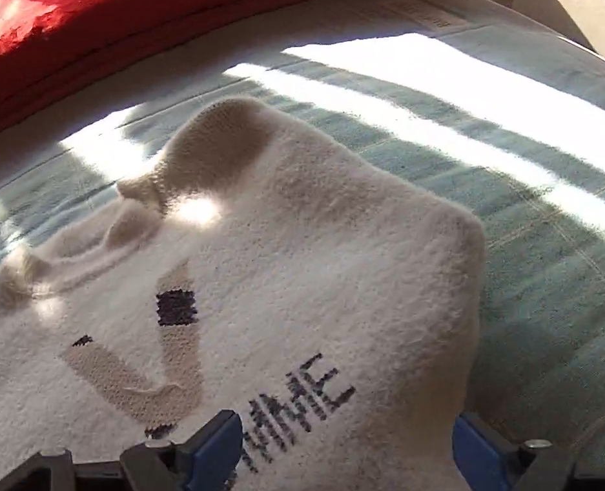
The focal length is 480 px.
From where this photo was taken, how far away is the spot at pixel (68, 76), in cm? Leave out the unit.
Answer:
58.2
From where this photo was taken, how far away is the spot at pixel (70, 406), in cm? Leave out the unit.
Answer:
25.3
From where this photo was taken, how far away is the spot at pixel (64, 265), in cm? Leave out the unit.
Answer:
35.2
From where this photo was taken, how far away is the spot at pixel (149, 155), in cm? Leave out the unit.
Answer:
45.9
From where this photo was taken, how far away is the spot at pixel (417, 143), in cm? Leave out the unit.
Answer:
43.3
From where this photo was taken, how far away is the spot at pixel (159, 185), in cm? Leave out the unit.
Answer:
38.0
